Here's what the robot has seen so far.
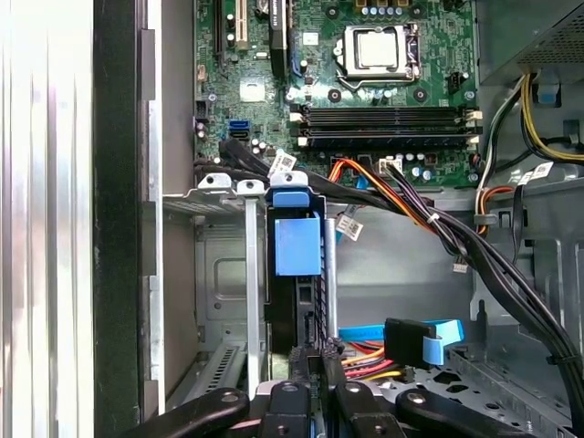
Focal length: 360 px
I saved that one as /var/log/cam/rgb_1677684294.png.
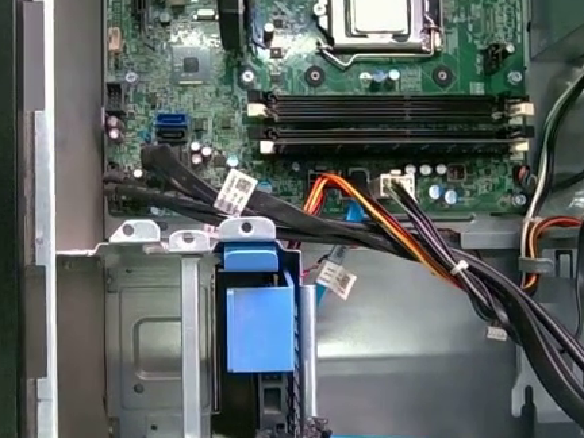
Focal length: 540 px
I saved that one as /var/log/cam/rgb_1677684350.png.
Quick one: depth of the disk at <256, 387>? approximately 0.167 metres
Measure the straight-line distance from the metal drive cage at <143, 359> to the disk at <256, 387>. approximately 0.161 metres
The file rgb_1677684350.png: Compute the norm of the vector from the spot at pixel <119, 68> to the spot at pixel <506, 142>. approximately 0.219 metres
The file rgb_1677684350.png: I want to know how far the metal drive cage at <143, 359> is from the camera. approximately 0.306 metres
